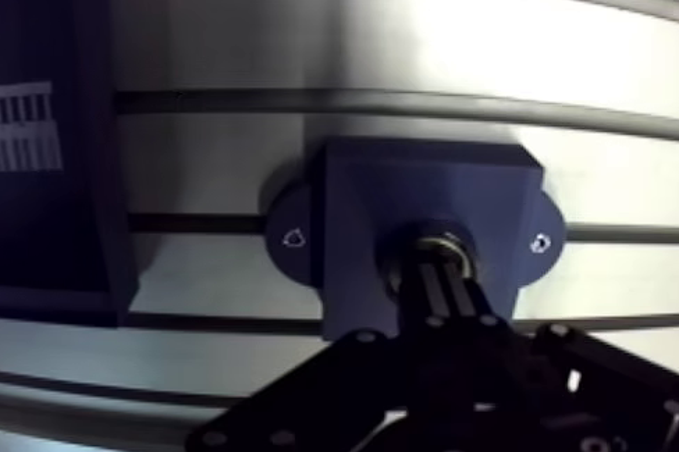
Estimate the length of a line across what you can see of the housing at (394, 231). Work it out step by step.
Physical span: about 11.6 cm
Endpoints: (266, 244), (561, 216)
Span in pixels = sqrt((561 - 266)^2 + (244 - 216)^2) = 296 px
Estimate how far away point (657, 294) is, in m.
0.229
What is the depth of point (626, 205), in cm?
20.6
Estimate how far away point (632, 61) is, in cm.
17.6
